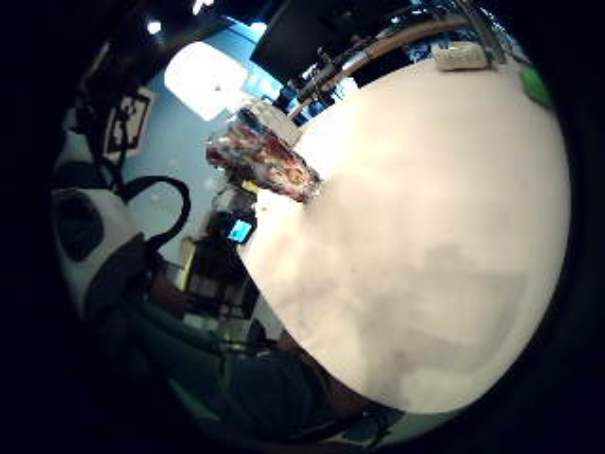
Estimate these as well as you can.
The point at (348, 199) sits 11.6 in from the camera.
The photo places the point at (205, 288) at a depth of 79.5 in.
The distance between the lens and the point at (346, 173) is 13.9 in.
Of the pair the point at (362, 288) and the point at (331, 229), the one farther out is the point at (331, 229).
